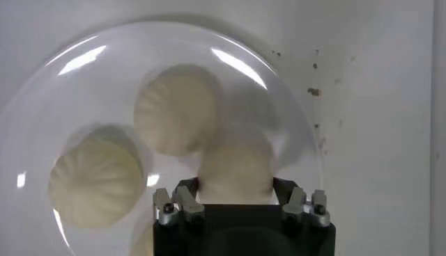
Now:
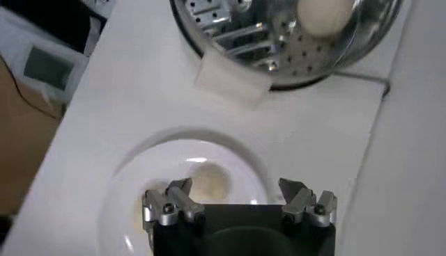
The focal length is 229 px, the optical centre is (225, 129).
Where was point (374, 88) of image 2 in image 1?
out of view
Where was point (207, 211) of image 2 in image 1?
on the gripper
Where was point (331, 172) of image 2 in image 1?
[369, 50]
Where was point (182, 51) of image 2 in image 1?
out of view
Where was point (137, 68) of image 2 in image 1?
out of view
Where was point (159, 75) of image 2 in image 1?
out of view
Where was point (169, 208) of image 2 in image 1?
on the gripper
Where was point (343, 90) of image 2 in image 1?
out of view
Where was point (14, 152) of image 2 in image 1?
out of view
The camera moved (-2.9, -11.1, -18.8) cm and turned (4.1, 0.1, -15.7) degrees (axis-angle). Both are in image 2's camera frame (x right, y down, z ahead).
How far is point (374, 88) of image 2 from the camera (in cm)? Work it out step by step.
Match in image 1: out of view, so can't triangulate
Depth by eye ≈ 47.4 cm
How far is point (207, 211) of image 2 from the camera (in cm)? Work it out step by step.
Match in image 1: it moves with the camera, so can't triangulate
Depth by eye ≈ 15.8 cm
